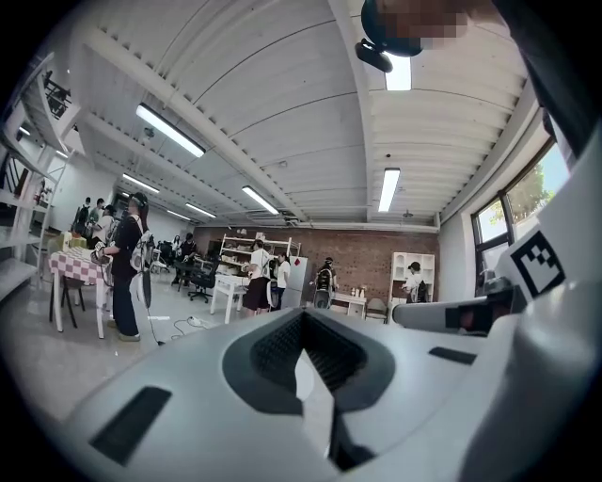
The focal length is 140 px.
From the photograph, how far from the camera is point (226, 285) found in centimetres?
255.2

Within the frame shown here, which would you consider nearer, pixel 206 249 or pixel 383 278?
pixel 383 278

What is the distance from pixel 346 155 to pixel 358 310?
3253 mm

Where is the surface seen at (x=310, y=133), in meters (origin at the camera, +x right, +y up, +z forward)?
(0.117, 1.369, 1.572)

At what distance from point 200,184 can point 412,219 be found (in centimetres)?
552.9

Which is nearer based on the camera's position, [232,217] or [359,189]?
[359,189]

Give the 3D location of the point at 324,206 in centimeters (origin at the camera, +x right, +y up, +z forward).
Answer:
(57.3, 81.3, 341.8)

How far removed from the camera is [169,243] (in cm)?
445.3

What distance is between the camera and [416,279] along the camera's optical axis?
80.94 inches

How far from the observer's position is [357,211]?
3.402 metres

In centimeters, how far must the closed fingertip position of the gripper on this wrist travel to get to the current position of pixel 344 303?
368.3

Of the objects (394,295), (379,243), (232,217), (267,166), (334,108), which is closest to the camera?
(334,108)

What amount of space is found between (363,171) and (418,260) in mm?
2588

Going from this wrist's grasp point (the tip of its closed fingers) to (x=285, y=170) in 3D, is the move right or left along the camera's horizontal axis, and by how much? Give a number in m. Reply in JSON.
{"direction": "left", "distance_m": 0.302}

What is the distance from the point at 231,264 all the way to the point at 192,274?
1.586m

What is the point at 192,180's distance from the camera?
2818 millimetres

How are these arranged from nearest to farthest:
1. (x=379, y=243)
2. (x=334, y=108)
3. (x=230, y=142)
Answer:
(x=334, y=108)
(x=230, y=142)
(x=379, y=243)

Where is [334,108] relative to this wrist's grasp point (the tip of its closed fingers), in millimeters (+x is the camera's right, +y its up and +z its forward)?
(344, 1467, 1077)

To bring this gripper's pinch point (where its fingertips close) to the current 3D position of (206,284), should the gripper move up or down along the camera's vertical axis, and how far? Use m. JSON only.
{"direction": "down", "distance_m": 0.982}

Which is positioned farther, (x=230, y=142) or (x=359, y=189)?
(x=359, y=189)

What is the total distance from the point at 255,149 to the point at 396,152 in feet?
6.775

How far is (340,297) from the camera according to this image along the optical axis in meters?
3.032

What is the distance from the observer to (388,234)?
3.420 m

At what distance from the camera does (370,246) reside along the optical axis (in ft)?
11.565

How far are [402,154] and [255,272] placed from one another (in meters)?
2.793

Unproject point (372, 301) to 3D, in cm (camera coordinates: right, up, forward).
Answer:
(170.0, -150.9, 306.9)

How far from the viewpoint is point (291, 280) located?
3.467m
